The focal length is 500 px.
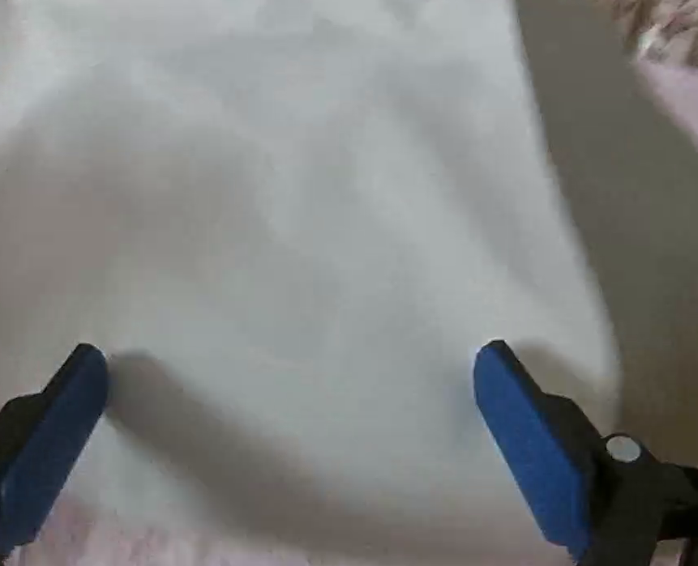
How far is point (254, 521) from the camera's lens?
15.2 cm

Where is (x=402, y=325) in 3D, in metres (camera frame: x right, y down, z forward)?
(0.020, 0.016, 0.185)

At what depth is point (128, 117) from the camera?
20.8cm

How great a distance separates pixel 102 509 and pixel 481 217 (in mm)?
184

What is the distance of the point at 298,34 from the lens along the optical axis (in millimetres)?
238

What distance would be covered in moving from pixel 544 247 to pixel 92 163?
199mm

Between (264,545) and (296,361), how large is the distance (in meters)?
0.07

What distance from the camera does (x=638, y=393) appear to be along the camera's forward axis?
0.17 meters

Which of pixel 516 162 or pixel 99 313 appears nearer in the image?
pixel 99 313

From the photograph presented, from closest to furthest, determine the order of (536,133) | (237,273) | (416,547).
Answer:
(416,547)
(237,273)
(536,133)

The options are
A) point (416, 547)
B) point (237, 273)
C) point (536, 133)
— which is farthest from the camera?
point (536, 133)

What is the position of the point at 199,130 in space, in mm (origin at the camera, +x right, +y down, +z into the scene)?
(-67, -68, 210)

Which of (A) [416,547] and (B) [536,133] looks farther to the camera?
(B) [536,133]

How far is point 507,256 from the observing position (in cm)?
19.5

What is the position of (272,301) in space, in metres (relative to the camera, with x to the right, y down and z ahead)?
(-0.028, 0.007, 0.186)

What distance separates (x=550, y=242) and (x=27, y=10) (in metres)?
0.34

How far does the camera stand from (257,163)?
0.680 feet

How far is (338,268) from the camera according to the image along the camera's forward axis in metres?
0.19

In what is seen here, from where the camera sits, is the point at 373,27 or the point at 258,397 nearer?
the point at 258,397

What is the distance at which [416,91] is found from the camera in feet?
0.75

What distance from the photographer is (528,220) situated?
0.20 metres

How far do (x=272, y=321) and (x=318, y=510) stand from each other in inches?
2.80

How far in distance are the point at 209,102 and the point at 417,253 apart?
0.392 ft
